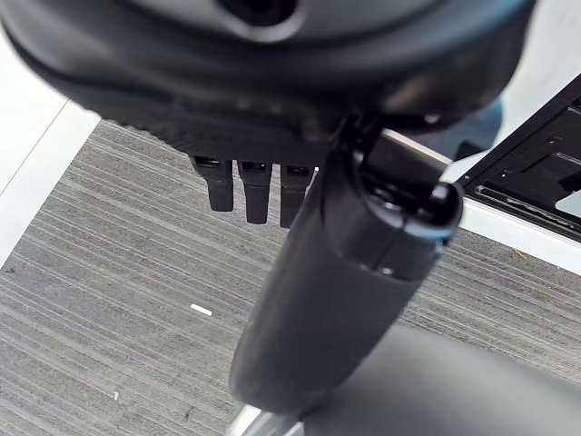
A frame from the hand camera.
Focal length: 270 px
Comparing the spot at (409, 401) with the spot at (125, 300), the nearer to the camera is the spot at (409, 401).
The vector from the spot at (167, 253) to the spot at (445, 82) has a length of 69 cm.
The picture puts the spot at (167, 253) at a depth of 64 cm.
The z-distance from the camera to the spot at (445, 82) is 5 cm.
